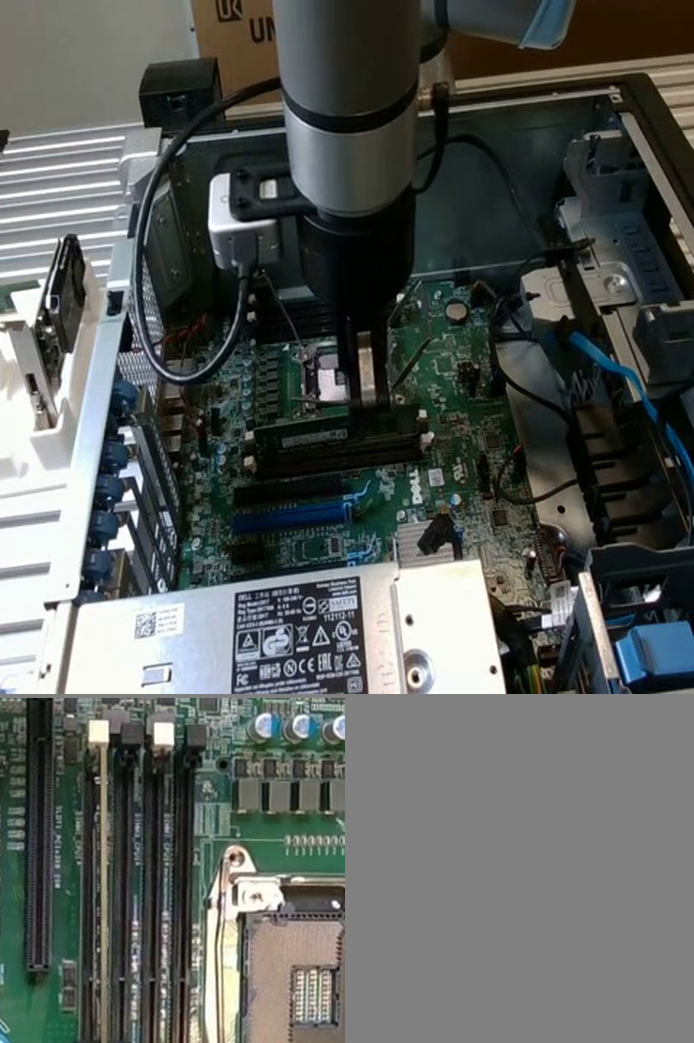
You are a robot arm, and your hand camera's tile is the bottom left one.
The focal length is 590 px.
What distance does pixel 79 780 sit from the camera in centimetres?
19.7

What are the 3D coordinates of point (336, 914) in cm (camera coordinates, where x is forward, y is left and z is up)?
(21.8, -5.6, -1.5)

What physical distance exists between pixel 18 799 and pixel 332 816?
110mm

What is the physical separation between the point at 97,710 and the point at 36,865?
57 mm

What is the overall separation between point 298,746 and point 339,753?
0.01 m

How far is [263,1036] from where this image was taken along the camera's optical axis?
0.707 feet

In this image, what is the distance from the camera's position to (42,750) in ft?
0.62

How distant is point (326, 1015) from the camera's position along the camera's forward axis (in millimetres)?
221

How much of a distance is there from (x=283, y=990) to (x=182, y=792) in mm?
77

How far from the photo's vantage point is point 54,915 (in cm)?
19.8

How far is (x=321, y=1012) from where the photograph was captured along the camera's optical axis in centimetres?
22.0

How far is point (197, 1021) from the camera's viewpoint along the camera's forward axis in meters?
0.21

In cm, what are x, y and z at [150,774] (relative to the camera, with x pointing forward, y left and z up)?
(20.0, 0.8, 3.3)

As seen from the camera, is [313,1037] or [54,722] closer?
[54,722]

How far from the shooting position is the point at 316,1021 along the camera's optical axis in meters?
0.22

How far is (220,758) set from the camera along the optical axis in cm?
20.8

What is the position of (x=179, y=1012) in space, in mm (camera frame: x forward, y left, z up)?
(208, -2, -49)

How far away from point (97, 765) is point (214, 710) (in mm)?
46

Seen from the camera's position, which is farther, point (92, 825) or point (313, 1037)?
point (313, 1037)

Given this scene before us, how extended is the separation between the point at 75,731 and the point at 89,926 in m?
0.07
